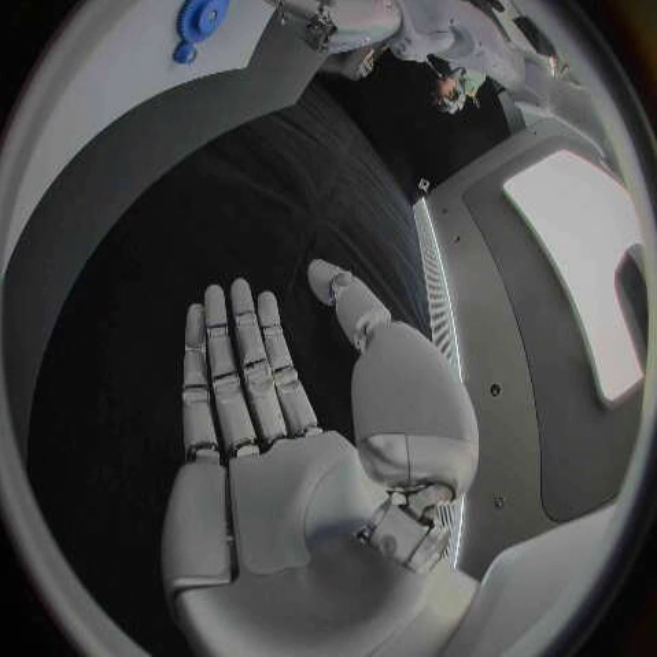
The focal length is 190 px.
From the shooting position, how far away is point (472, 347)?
53.25 inches

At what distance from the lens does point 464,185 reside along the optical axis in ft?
6.383

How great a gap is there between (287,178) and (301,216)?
8.06 inches

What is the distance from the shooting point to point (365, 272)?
1.113 m

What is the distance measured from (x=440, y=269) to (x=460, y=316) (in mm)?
593

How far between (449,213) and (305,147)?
84.76 inches

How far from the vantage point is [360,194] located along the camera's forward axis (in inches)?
53.43

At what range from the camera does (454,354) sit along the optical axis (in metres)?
1.459

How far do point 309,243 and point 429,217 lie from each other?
2.490 metres

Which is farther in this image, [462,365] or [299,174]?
[462,365]

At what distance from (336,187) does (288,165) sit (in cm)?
39.4

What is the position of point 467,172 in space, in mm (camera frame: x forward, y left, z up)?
(1954, -2136, 1903)

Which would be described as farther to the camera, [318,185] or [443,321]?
[443,321]

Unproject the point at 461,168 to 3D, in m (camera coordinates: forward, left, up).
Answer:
(2.088, -2.175, 2.070)

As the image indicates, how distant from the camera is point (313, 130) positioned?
1157mm

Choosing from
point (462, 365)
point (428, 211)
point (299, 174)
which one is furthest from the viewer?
point (428, 211)

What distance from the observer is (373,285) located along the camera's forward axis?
1.134 metres

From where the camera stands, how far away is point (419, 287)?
1777 mm

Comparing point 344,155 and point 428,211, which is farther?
point 428,211

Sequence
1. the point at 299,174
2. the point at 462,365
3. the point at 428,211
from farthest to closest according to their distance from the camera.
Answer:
the point at 428,211, the point at 462,365, the point at 299,174

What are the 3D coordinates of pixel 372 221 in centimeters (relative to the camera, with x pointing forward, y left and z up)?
(136.8, -35.8, 69.1)

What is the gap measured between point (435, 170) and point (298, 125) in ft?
8.110

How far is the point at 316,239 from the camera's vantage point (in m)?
0.873
